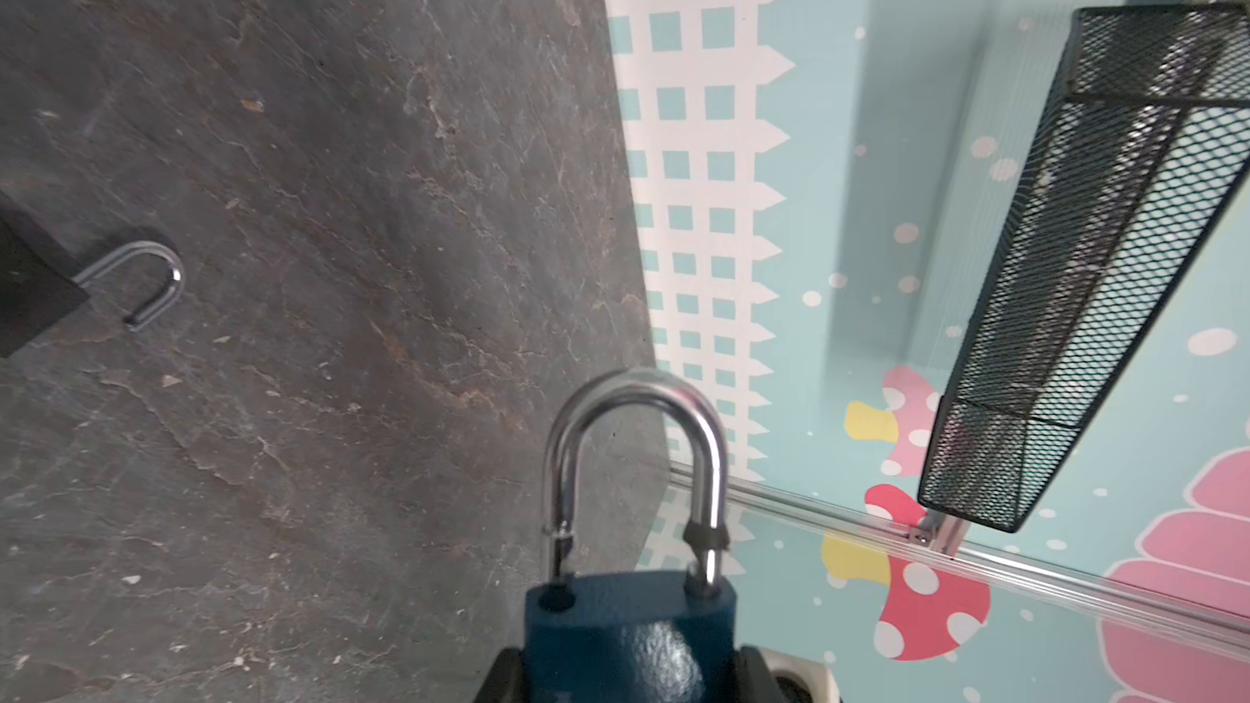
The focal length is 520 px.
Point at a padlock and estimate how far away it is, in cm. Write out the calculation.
Position in the image: (628, 654)
Edge pixels: (529, 590), (733, 592)
Apparent span = sqrt((733 - 529)^2 + (592 - 590)^2) = 204 px
Actual span ≈ 3.4 cm
Depth = focal length * actual span / apparent span = 520 * 3.4 / 204 = 8.7 cm
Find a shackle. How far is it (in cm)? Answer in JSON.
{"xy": [638, 385], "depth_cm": 8.4}
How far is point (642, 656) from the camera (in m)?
0.08
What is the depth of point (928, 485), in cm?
51.8
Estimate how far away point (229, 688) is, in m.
0.26
